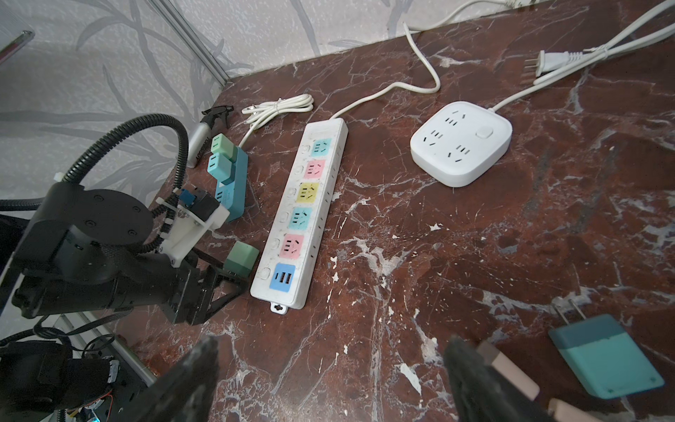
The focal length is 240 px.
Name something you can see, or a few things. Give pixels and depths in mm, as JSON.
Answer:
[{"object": "teal plug", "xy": [602, 358], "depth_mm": 179}]

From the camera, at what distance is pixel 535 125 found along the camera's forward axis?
0.992 feet

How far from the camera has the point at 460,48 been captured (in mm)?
415

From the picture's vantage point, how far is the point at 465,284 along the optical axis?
0.850 ft

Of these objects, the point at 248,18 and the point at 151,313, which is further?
the point at 248,18

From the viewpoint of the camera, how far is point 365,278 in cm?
30.8

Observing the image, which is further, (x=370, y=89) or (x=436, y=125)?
(x=370, y=89)

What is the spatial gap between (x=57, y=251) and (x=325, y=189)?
284mm

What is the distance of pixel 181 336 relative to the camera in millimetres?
395

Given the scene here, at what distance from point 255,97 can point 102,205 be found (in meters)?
0.538

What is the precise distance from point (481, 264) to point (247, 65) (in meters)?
0.831

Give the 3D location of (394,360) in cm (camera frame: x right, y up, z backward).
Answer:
(7.2, -14.9, -25.6)

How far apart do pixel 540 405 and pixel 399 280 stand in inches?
5.86

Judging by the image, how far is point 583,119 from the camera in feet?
0.928

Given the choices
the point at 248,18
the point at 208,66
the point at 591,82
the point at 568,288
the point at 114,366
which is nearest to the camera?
the point at 568,288

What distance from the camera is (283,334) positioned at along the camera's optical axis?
0.322 m

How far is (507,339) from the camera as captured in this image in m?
0.226

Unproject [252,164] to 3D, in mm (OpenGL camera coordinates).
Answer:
(-168, 98, -525)
